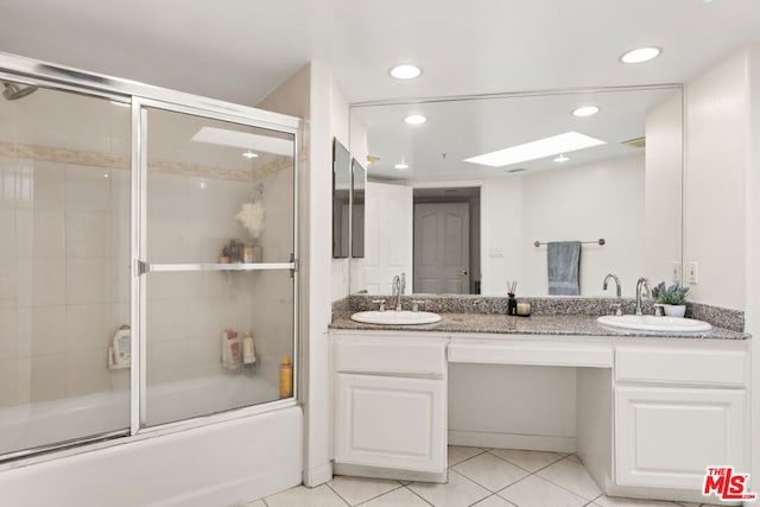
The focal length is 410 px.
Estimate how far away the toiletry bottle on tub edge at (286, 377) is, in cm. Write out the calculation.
Edge pixels: (286, 356), (286, 398)
Physical span ≈ 22.2 cm
Span in the image = 398 − 356 = 42 px
Distance = focal length × physical span / span in the image = 410 × 22.2 / 42 = 216.7 cm
